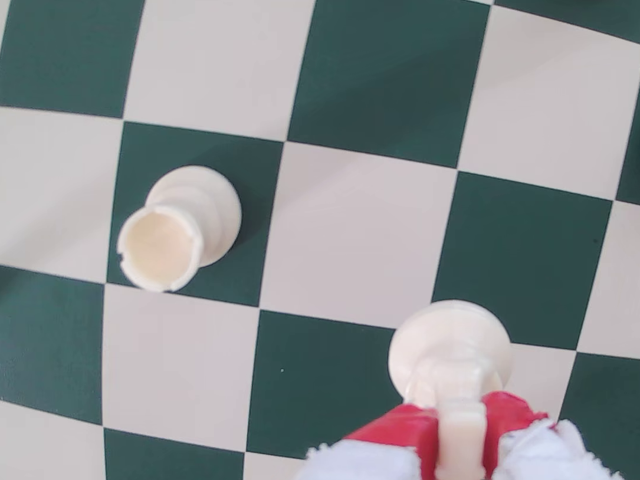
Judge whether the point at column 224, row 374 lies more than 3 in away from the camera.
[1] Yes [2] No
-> 1
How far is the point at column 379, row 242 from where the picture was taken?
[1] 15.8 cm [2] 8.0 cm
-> 1
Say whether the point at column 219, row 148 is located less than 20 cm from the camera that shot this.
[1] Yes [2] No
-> 1
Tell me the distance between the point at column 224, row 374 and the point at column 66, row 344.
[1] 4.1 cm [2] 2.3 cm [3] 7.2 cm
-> 1
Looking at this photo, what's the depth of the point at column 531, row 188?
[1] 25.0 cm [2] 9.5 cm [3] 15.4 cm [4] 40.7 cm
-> 3
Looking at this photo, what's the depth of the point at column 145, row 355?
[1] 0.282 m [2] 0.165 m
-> 2
